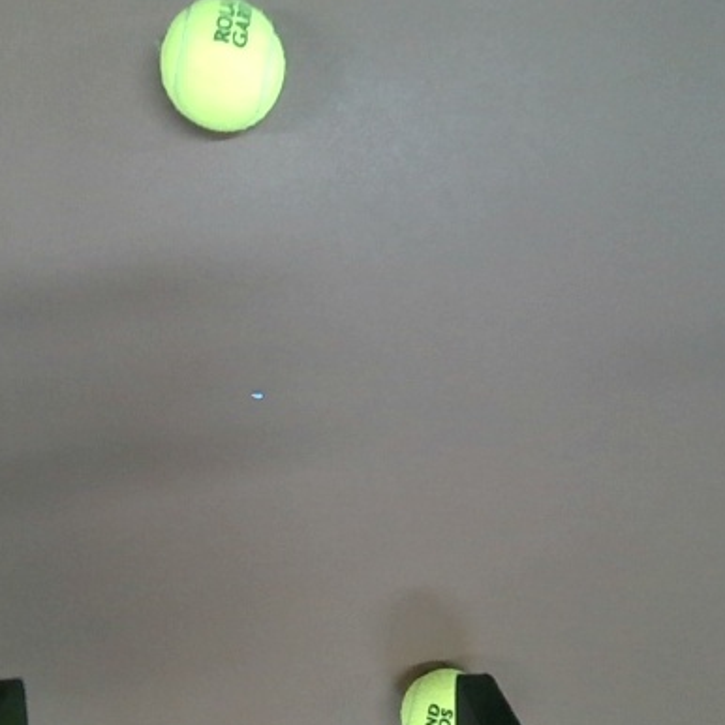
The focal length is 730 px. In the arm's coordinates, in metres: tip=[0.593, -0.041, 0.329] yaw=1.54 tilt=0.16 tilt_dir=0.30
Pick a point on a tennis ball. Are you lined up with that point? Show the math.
Tennis ball: pixel (220, 51)
Where the gripper would land: (242, 382)
Gap right in the image ~ -0.006 m
Gap up in the image ~ 0.189 m
Image right, in the arm's axes = (cos(yaw), sin(yaw)) = (cos(1.54), sin(1.54)) = (0.031, 1.000)
Image up, in the arm's axes = (-sin(yaw), cos(yaw)) = (-1.000, 0.031)
Move = gap right * image right + gap up * image up = -0.006 * (0.031, 1.000) + 0.189 * (-1.000, 0.031) = (-0.189, 0.000) m
New position = tip + move = (0.593, -0.041) + (-0.189, 0.000) = (0.404, -0.041) m
Length of the move = sqrt((-0.189)**2 + 0.000**2) = 0.189 m
Lined up (within 0.02 m)? 0.189 >= 0.02, so no
